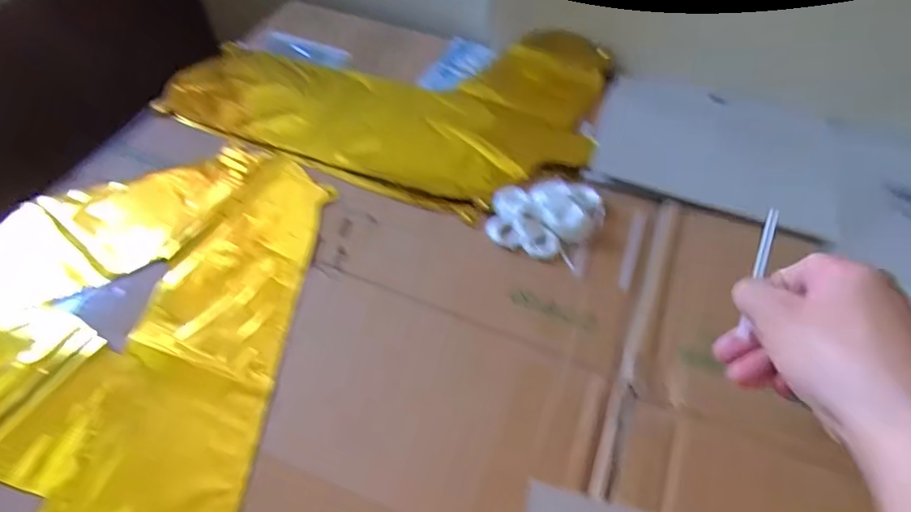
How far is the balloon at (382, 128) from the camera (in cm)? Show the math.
Opposite edges: (153, 105), (609, 82)
True size ≈ 44.9 cm
Size in the image = √((609 - 153)² + (105 - 82)²) = 457 px
Focal length ≈ 530 px
Depth = focal length × true size / size in the image = 530 × 44.9 / 457 = 52.1 cm
